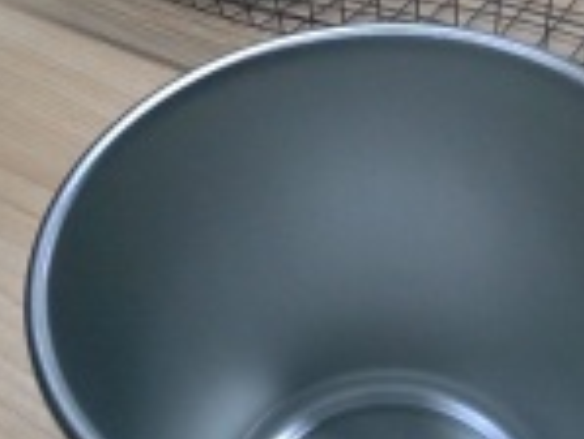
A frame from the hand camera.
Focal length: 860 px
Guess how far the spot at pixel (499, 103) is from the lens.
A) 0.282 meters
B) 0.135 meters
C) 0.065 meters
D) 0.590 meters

B)

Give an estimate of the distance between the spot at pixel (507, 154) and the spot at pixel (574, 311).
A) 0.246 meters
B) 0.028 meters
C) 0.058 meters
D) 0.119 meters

B)

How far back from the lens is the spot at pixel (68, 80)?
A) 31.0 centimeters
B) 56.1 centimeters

A)

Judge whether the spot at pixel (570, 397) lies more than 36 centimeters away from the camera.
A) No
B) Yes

A)

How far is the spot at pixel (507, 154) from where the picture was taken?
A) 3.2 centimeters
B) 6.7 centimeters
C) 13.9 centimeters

C)

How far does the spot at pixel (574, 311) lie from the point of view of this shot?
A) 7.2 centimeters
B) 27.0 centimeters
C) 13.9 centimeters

C)

